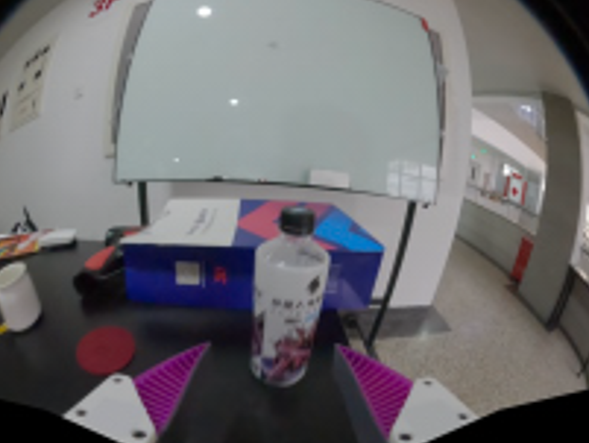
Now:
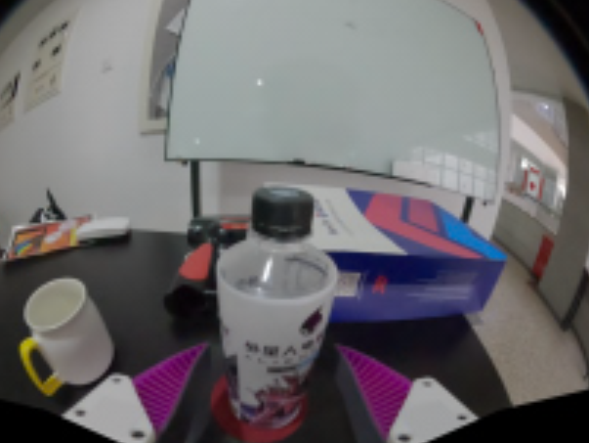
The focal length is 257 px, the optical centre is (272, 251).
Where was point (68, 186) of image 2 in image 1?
[46, 203]
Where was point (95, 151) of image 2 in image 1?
[68, 171]
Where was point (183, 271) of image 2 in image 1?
[87, 263]
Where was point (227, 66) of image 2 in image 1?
[162, 96]
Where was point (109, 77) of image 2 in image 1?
[80, 104]
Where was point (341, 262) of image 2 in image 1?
[181, 254]
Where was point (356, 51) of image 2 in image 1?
[275, 69]
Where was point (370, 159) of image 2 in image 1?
[288, 171]
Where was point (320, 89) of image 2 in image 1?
[240, 110]
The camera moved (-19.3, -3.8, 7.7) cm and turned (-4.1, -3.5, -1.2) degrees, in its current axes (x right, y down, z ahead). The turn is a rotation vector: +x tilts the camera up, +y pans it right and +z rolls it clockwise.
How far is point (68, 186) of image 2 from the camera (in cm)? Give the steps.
Same point in image 1: (46, 203)
Lens distortion: too large to triangulate
Depth by eye ≈ 121.5 cm
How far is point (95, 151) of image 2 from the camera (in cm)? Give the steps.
Same point in image 1: (68, 171)
Lens distortion: too large to triangulate
Depth by eye ≈ 111.7 cm
